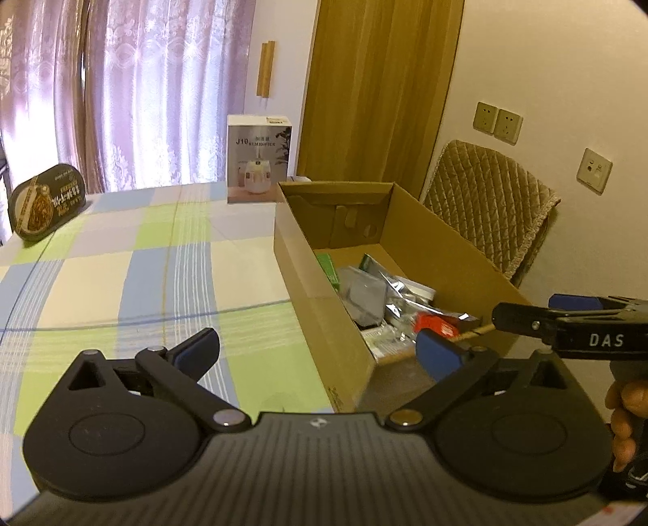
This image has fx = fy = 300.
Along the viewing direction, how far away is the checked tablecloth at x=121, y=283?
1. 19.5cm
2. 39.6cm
2
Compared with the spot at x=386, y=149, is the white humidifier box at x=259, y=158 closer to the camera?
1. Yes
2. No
1
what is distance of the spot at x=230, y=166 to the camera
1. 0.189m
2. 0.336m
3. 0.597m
3
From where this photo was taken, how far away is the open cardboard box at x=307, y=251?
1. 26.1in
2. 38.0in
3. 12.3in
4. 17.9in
3
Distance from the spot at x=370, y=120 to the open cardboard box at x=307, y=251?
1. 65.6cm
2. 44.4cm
1
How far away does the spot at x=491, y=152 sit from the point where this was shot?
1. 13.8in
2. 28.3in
2
